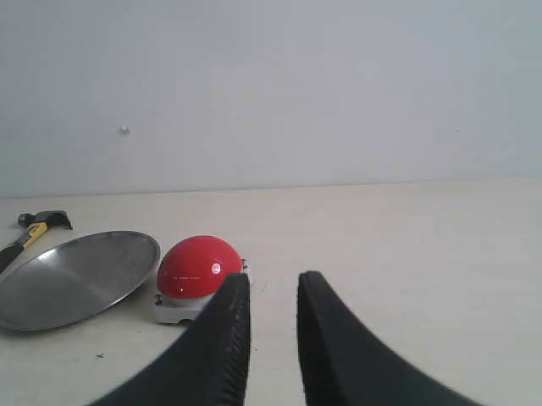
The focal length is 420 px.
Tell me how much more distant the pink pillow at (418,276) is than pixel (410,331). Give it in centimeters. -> Not in frame.
Roughly how far is pixel (235,168) from pixel (208,117) in the actual scene? Give it in centimeters. -> 9.9
I want to know how far the red button is from the camera. Give it in centimeters. -> 41.6
Where in the image do you see a plate, and how far from the camera (in centimeters)? -> (74,277), 54.4 cm
Give a pixel on the hammer, and its distance along the optical axis in centimeters. -> (34,227), 68.1 cm
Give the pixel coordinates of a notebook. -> No notebook in this image.
